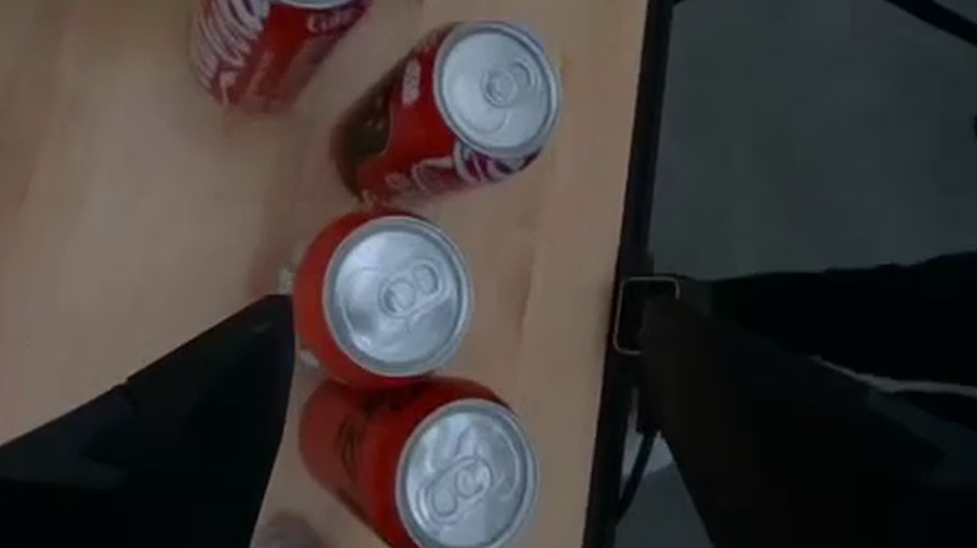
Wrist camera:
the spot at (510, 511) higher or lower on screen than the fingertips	Lower
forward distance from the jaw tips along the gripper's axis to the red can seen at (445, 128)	6.1 inches
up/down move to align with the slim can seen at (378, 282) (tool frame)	Down 1.9 inches
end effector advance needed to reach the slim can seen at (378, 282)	4.7 inches
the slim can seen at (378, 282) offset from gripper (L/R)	Left 0.8 inches
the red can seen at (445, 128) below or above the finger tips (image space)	Above
